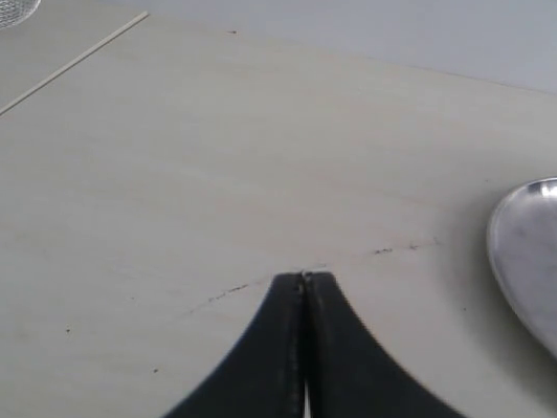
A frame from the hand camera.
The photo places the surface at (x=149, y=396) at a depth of 28.3 cm.
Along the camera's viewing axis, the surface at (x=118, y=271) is 34.4 cm out.
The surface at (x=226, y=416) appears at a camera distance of 6.7 cm.
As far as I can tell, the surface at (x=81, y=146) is 44.4 cm from the camera.
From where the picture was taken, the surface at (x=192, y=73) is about 56.8 cm away.
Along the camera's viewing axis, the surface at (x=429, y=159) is 48.1 cm out.
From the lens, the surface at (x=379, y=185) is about 44.2 cm away.
